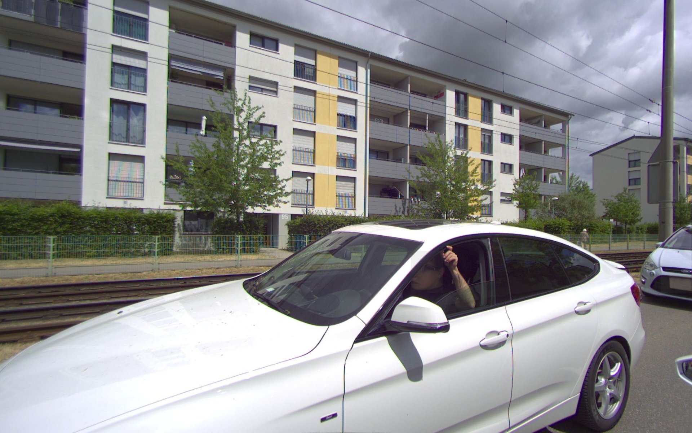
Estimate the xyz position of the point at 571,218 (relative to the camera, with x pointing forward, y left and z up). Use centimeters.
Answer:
(3221, -2018, 9)

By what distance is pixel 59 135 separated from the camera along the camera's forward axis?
1753cm

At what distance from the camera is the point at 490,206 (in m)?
32.9

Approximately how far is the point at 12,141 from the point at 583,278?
22896 mm

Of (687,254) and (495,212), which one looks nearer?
(687,254)

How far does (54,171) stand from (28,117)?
2604 millimetres

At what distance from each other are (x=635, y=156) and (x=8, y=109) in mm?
71904

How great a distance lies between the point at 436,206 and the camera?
24623mm

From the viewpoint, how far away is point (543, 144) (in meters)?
40.1

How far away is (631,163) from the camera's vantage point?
55.6 m

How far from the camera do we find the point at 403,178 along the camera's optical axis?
2852cm

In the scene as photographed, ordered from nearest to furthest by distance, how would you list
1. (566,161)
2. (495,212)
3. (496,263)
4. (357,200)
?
(496,263) < (357,200) < (495,212) < (566,161)

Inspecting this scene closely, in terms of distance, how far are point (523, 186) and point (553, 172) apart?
18.2m

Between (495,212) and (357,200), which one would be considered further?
(495,212)

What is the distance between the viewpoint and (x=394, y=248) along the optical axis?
84.2 inches

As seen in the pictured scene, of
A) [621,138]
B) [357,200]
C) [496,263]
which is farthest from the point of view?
[621,138]

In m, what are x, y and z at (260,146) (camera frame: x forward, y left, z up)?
(18.08, 4.47, 3.54)

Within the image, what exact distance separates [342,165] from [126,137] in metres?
13.1

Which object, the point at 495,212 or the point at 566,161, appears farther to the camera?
the point at 566,161

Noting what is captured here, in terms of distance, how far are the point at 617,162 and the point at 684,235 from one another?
6087 cm

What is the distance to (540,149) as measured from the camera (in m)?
37.0

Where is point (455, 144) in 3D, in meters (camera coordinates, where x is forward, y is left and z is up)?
(31.03, -9.30, 6.24)

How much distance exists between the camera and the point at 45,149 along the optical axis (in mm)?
18822
